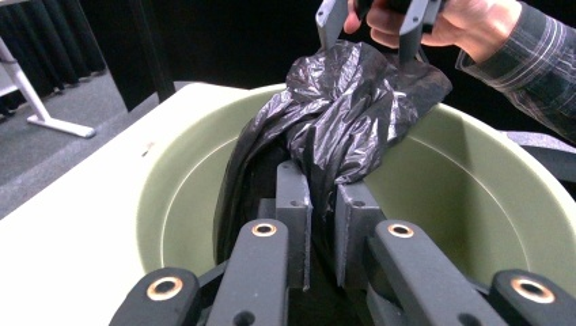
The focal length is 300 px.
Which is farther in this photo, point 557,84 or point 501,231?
point 557,84

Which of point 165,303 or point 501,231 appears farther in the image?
point 501,231

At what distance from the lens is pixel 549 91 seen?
0.927 feet

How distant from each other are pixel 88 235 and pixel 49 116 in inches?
73.06

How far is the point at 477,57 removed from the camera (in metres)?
0.290

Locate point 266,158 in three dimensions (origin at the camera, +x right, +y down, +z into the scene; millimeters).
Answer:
(-9, -2, 120)

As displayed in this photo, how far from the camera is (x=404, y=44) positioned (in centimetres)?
17.7

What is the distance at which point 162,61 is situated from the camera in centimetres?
155.5

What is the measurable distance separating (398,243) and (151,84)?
5.792 feet

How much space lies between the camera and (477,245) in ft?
0.593

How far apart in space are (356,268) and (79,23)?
2722 millimetres

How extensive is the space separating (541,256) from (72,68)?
8.960 feet

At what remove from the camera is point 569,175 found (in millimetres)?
415

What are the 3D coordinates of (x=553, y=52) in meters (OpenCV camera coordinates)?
(0.240, -0.100, 0.265)

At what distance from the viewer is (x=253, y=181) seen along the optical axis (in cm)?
12.2

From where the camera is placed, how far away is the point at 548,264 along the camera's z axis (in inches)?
4.18

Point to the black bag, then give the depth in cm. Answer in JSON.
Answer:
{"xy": [344, 122], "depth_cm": 10.4}

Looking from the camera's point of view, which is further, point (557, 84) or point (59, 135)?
point (59, 135)
